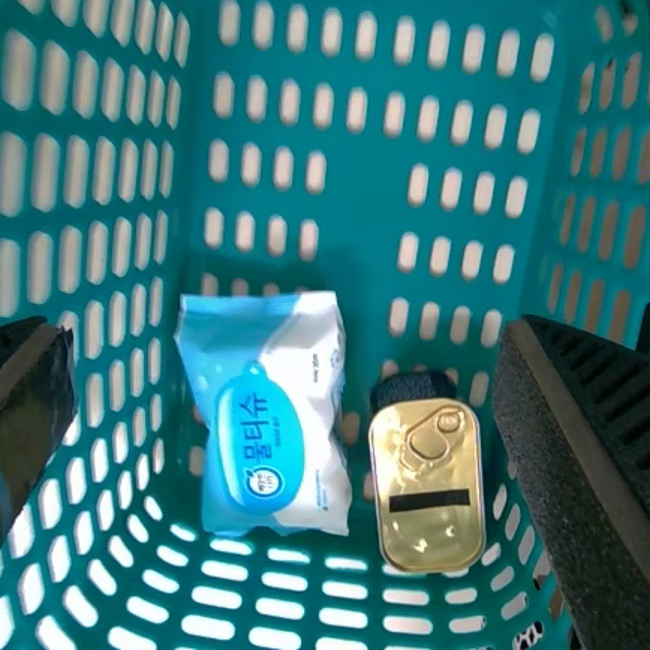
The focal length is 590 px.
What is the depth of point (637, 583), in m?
0.063
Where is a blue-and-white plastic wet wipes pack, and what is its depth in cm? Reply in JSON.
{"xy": [267, 506], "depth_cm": 30.4}
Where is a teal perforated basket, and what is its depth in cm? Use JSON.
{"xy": [358, 252], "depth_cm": 32.8}
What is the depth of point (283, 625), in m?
0.298
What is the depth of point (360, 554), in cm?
33.9
